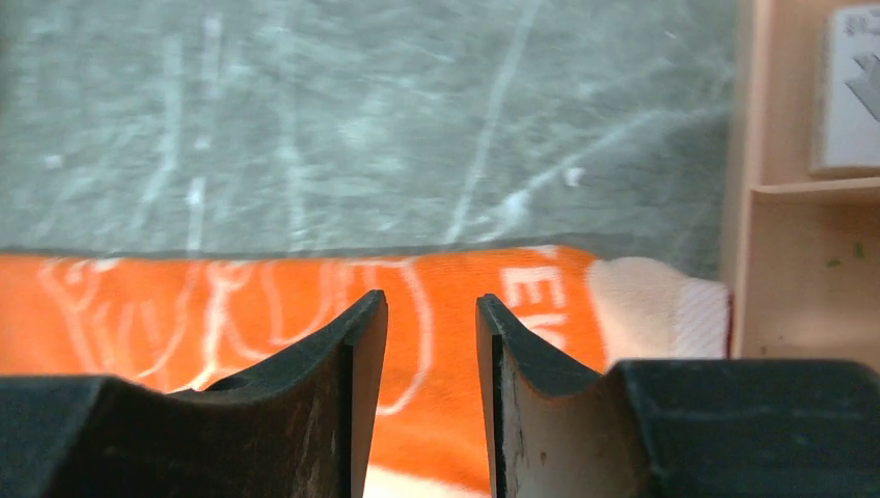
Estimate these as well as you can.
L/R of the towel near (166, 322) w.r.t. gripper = Left
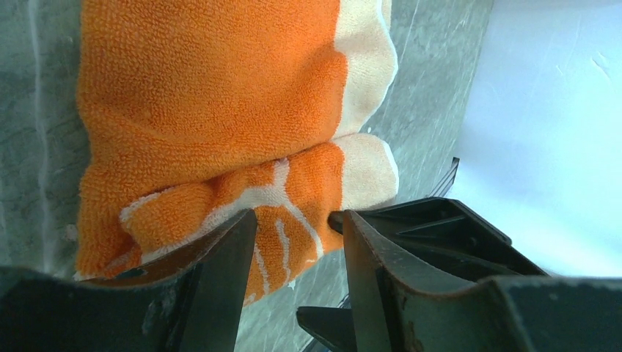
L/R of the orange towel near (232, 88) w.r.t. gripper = Left
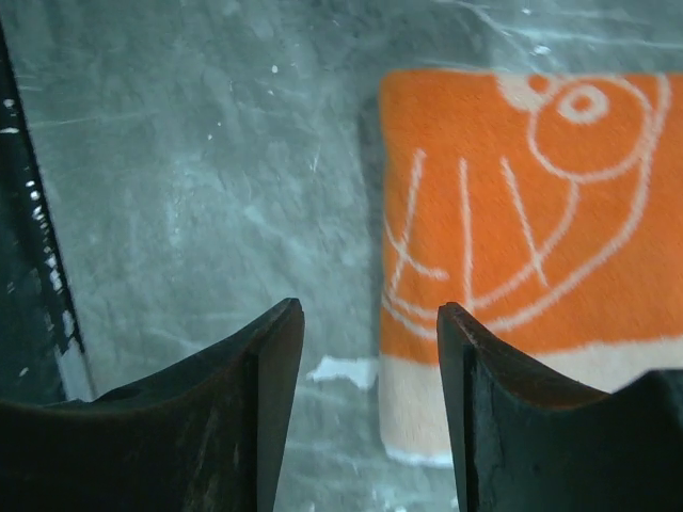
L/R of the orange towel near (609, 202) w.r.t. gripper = Right
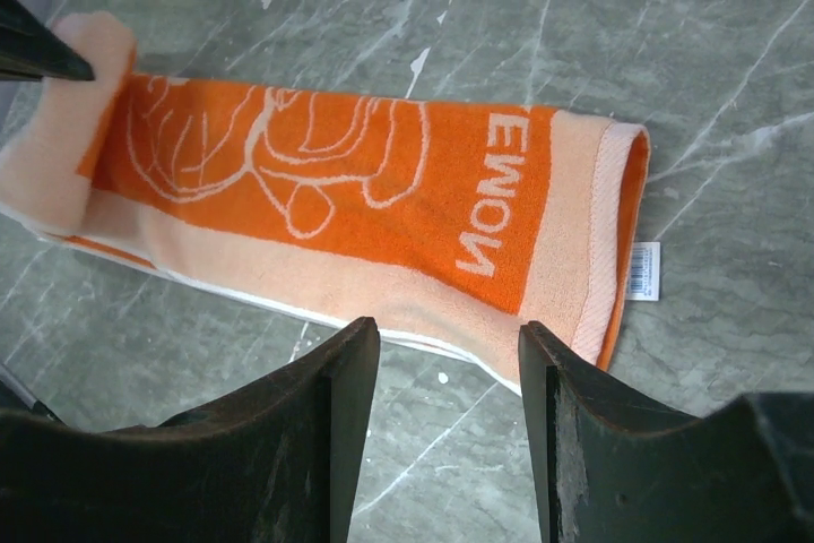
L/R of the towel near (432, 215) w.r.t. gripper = Left
